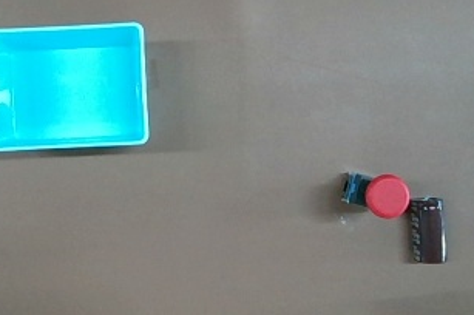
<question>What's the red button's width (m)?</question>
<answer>0.038 m</answer>
